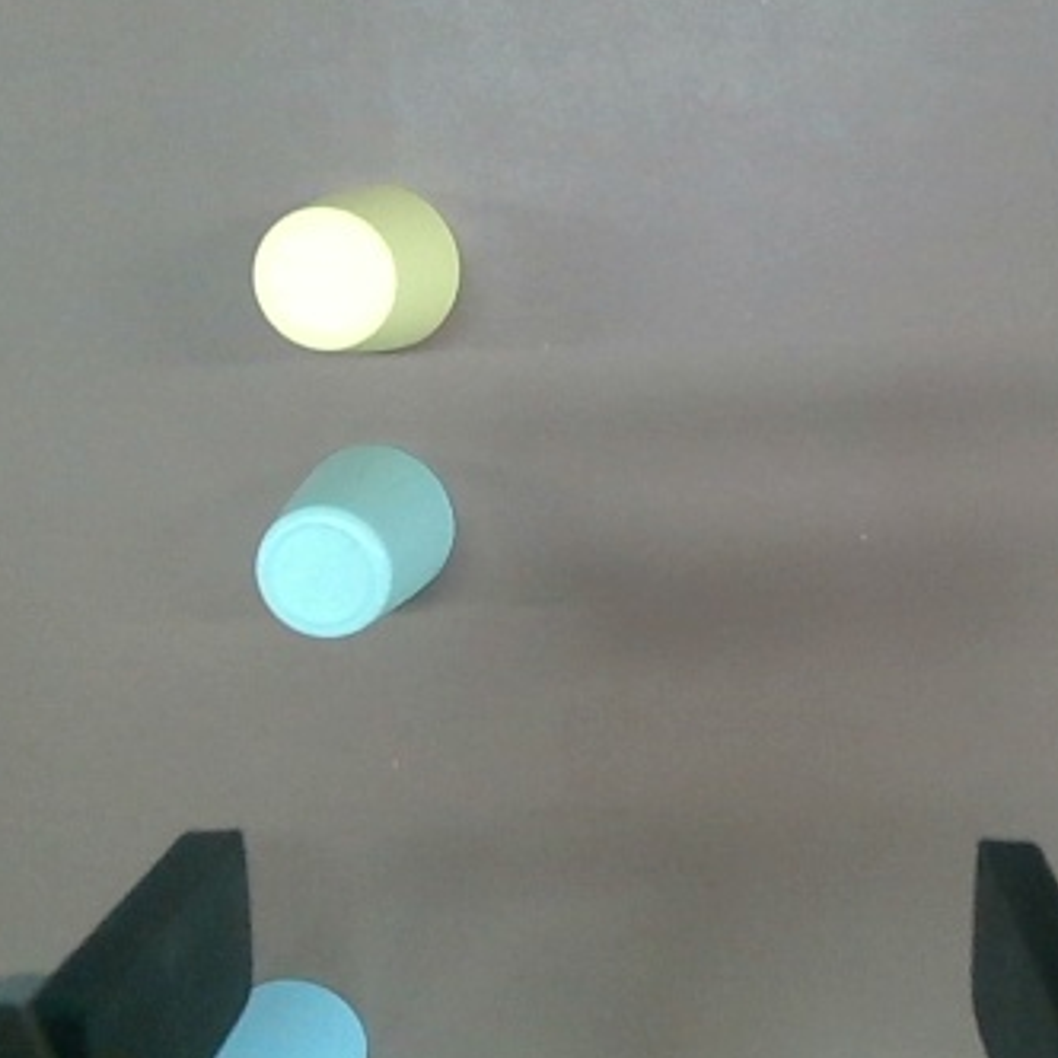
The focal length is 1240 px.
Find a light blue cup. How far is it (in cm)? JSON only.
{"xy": [361, 540], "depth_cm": 49.8}
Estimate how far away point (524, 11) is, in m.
0.543
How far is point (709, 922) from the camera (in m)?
0.620
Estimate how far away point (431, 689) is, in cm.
60.0
